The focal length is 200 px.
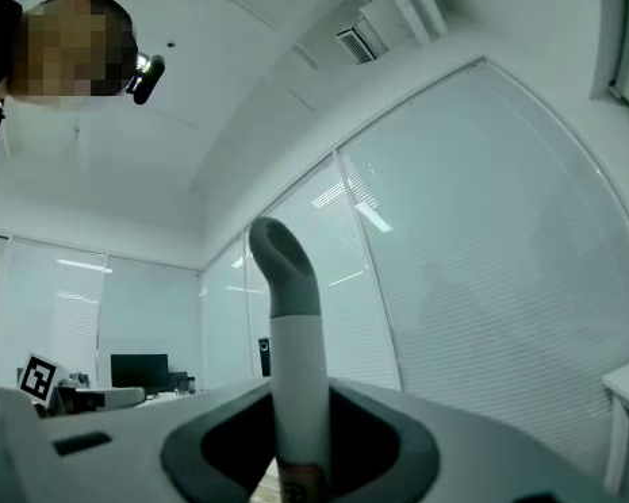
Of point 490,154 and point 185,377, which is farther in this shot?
point 185,377

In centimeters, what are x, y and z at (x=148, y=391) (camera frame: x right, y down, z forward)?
(-171.9, 136.5, 143.9)

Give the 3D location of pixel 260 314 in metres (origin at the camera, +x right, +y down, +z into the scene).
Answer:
(-0.421, 0.481, 1.503)

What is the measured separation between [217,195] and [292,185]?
1.648 m

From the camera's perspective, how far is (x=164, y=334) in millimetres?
1933

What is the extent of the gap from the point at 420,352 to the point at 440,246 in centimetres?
46.0

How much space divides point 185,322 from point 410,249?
8.298 ft

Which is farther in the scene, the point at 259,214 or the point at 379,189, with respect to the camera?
the point at 259,214

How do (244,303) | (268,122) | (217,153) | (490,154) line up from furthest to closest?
(217,153), (268,122), (244,303), (490,154)

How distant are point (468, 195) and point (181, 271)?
2.927 metres

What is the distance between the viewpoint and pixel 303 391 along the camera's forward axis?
0.074m

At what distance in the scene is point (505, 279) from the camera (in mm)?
599

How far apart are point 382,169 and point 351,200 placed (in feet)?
0.808

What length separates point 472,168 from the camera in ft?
2.498

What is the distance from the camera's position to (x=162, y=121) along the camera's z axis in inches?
76.38

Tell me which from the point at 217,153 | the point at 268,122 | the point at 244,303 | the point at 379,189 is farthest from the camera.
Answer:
the point at 217,153

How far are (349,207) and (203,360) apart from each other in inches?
92.00

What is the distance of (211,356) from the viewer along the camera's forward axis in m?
1.931

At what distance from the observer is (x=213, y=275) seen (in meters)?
2.260

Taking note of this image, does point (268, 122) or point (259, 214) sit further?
point (268, 122)

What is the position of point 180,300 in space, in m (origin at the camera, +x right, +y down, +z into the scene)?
(-1.670, 0.574, 2.231)

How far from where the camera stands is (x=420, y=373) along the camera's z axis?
0.713 meters

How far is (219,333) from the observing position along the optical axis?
6.173 feet
